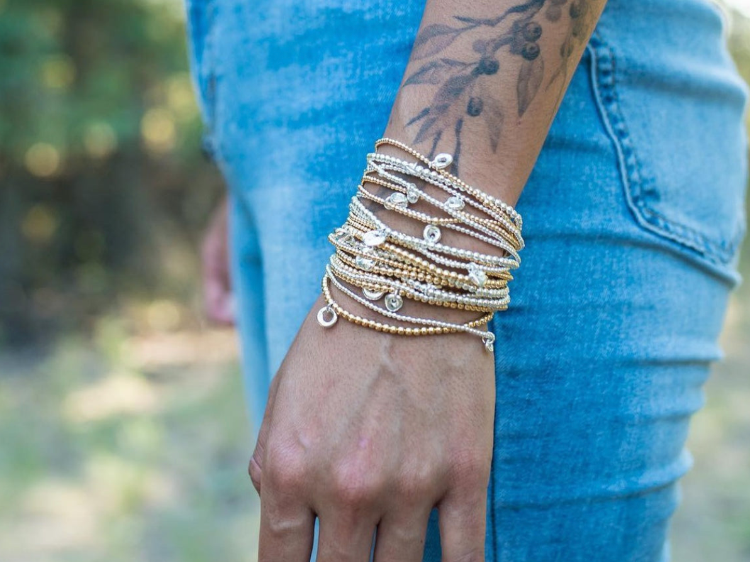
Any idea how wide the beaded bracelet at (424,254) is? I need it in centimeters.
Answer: About 7.3 cm.
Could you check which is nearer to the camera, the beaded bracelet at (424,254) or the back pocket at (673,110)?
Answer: I'd say the beaded bracelet.
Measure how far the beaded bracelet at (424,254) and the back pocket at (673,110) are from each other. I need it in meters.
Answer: Close to 0.156 m.
